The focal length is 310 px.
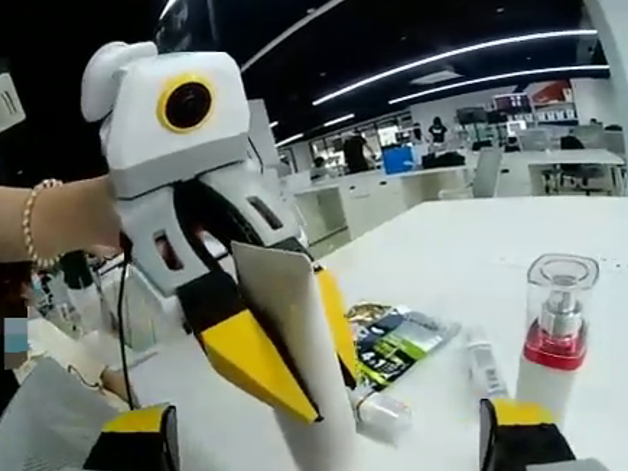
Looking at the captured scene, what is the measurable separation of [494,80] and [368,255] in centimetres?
598.3

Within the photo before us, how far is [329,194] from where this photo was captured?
4.141 m

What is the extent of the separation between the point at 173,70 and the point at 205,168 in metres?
0.057

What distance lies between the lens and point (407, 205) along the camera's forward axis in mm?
2758

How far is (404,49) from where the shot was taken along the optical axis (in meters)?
3.993

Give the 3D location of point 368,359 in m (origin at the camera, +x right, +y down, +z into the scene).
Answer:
(0.068, 0.153, 0.353)

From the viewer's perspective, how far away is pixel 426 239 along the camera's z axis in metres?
0.760

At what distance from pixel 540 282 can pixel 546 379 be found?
5.4 centimetres

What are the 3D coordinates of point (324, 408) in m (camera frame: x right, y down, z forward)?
(0.003, 0.064, 0.100)

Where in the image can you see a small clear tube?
(482, 359)

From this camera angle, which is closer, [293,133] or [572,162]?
[572,162]

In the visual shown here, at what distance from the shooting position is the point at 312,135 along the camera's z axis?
595.3 centimetres

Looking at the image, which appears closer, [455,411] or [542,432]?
[542,432]

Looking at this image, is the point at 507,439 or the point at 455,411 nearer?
the point at 507,439

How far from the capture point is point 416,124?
562.9cm

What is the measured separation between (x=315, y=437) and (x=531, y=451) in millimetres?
86

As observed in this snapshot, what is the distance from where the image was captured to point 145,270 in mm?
114

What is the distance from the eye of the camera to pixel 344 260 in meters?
0.777
